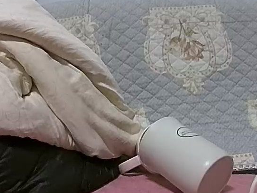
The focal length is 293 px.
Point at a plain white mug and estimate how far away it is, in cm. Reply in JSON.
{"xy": [184, 159], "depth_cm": 36.5}
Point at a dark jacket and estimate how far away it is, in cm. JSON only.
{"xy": [13, 176], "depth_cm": 31.1}
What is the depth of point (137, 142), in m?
0.422
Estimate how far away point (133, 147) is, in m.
0.456
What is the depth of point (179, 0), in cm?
61.7
